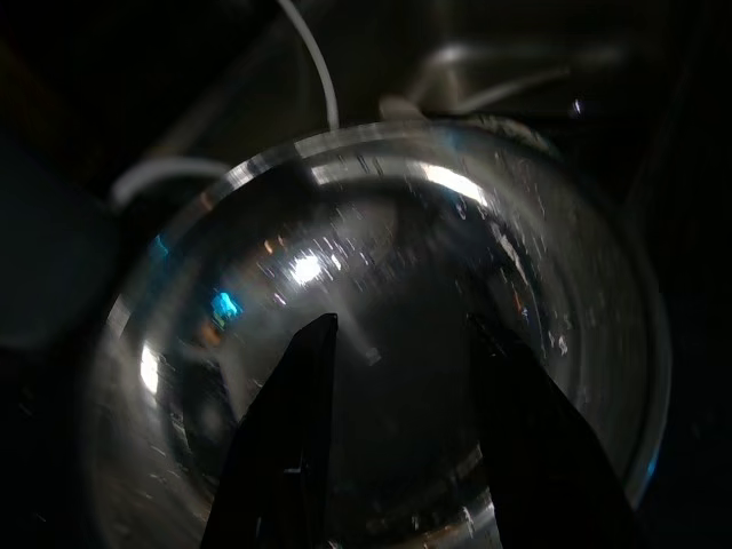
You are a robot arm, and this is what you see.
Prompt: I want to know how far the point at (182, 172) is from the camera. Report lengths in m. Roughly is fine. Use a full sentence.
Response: The distance from the camera to the point at (182, 172) is 0.38 metres.

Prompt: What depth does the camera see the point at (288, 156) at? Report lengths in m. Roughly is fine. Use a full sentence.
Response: The estimated depth of the point at (288, 156) from the camera is 0.17 metres.

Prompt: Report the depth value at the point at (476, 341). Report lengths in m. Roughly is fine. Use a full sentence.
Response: The point at (476, 341) appears at a camera distance of 0.09 metres.

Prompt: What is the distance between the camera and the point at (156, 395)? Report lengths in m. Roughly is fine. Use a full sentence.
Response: The point at (156, 395) is at a depth of 0.16 metres.

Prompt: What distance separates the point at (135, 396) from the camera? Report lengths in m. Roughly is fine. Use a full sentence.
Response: From the viewpoint of this photo, the point at (135, 396) is 0.16 metres away.

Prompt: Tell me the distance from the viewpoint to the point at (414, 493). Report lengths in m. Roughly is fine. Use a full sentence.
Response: From the viewpoint of this photo, the point at (414, 493) is 0.12 metres away.

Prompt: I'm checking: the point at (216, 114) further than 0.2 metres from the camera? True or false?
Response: true

